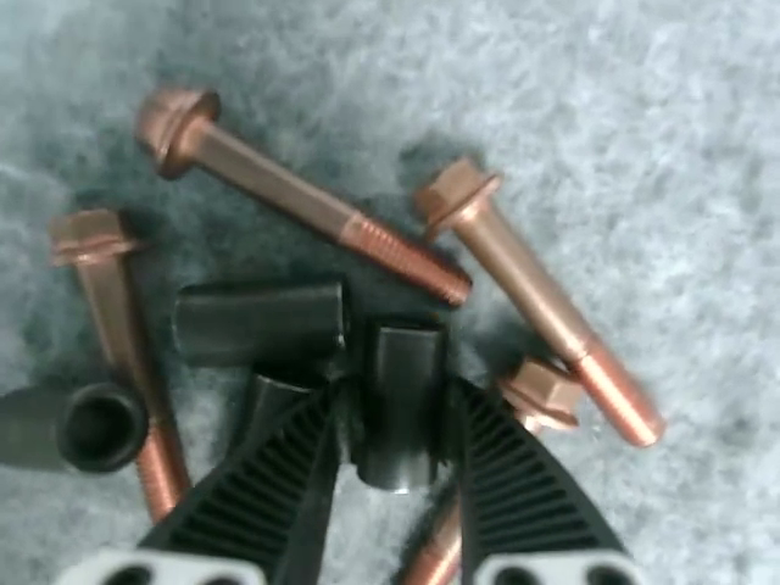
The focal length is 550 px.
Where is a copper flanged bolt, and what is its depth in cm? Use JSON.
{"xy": [456, 201], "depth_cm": 10.2}
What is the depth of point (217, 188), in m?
0.12
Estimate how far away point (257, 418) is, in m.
0.11
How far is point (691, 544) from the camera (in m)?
0.12
